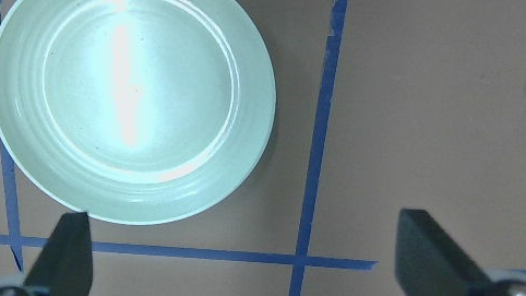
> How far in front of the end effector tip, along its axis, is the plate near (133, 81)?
211 millimeters
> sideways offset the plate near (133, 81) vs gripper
left by 68 millimeters
